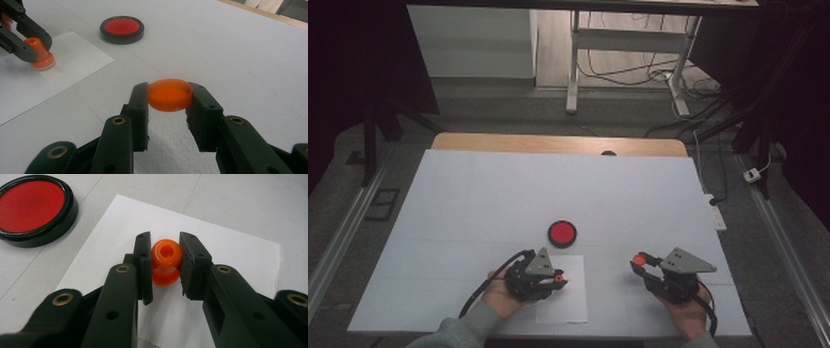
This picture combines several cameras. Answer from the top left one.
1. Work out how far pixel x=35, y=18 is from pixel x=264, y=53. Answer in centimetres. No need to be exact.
38 cm.
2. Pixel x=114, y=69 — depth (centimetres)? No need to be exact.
20 cm.
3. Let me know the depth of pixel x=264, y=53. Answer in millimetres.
239 mm.
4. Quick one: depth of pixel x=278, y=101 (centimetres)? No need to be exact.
18 cm.
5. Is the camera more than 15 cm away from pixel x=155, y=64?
Yes.
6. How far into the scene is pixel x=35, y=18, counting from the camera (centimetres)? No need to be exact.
27 cm.
